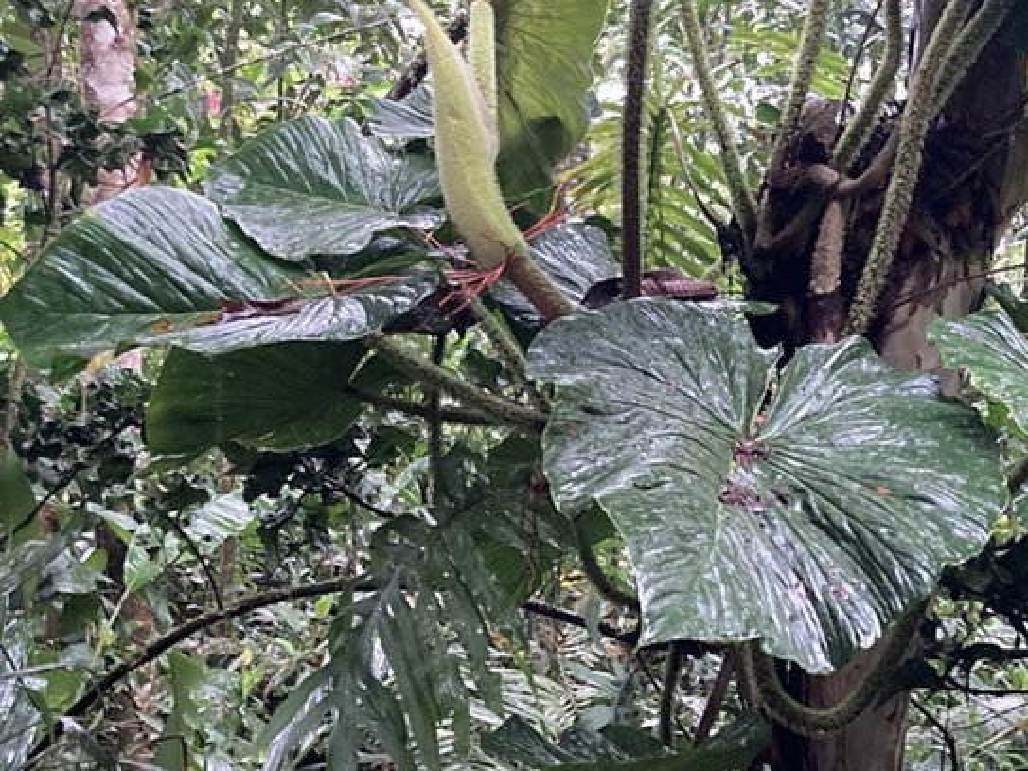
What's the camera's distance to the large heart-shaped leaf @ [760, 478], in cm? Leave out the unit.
173.0
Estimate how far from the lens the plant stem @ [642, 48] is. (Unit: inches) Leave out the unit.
78.2
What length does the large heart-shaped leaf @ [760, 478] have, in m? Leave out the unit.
0.470
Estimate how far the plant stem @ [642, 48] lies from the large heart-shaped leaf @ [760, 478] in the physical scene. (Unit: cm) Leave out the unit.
57.9
